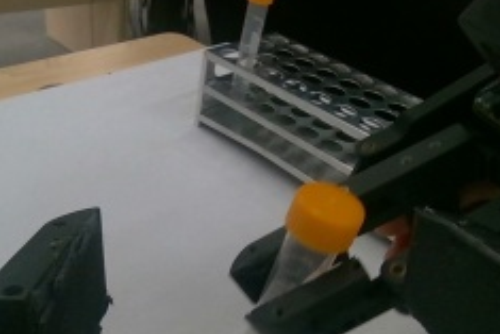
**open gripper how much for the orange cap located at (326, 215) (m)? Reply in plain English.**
Around 0.020 meters across.

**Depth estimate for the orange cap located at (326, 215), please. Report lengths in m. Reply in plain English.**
0.128 meters.

